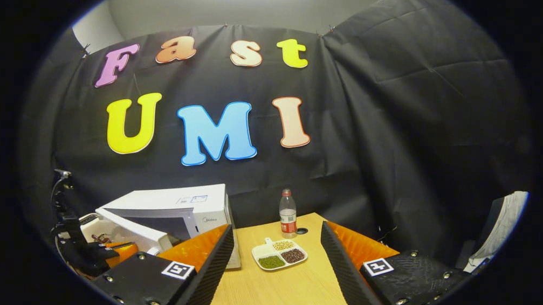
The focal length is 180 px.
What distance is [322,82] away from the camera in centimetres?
91.6

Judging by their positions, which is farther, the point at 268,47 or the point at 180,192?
the point at 268,47

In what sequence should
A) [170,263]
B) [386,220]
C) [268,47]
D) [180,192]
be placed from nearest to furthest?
[170,263] < [180,192] < [386,220] < [268,47]

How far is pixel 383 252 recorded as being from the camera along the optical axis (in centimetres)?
7.6

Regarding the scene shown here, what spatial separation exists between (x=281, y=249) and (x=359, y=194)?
573 millimetres

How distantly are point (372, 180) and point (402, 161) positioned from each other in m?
0.202

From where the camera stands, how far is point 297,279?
32.4cm

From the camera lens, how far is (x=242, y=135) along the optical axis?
2.539ft

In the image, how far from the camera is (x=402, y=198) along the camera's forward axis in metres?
0.625

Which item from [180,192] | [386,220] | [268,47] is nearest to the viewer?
[180,192]

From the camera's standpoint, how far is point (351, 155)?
33.94 inches

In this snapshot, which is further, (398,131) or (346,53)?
(346,53)

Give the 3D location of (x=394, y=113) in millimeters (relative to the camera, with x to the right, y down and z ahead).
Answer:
(581, -211, 644)

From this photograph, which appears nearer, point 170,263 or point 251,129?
point 170,263

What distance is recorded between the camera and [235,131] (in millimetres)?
765

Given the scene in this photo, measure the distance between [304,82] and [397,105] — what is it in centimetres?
52.8

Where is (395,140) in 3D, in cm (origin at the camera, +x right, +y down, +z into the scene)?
(58.6, -6.4, 66.3)

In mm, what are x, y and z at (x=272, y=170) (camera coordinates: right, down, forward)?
(5, 93, 799)

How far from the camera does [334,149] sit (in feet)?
2.853

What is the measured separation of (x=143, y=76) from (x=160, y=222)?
0.805 m

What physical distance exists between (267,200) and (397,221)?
2.216 feet

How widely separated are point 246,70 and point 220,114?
1.011 ft

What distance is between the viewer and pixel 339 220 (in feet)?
2.625
